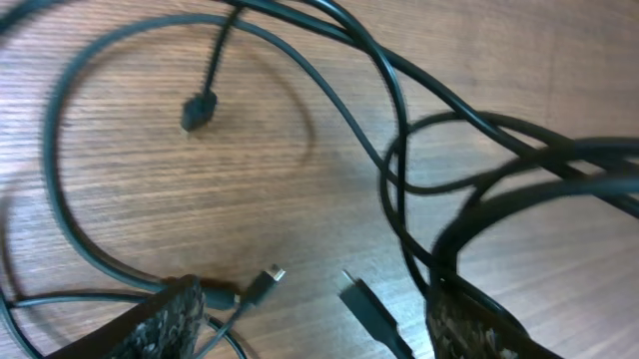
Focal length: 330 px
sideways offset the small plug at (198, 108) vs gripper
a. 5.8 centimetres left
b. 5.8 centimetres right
a. 5.8 centimetres left
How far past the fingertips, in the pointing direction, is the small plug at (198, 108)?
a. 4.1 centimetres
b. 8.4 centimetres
b. 8.4 centimetres
